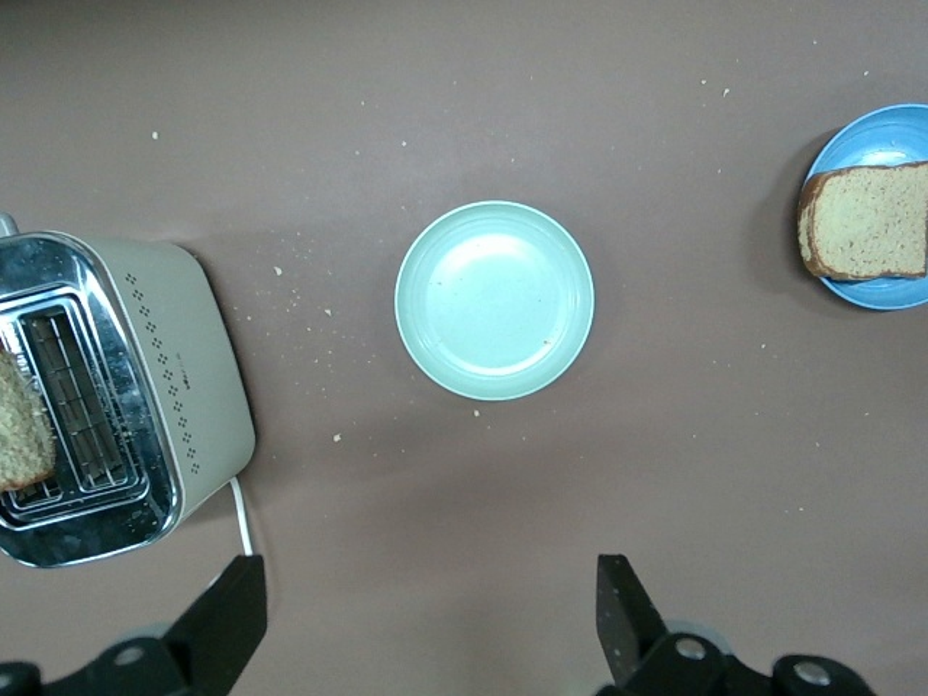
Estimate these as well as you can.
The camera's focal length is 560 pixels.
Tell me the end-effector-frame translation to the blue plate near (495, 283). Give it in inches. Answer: right: 1.4, up: 3.9 and forward: 16.5
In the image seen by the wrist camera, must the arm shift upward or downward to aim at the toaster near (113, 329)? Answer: up
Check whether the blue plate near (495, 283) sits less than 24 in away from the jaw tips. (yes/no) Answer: yes
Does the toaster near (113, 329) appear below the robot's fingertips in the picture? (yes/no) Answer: no
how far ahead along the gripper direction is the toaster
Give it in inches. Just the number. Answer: 9.6
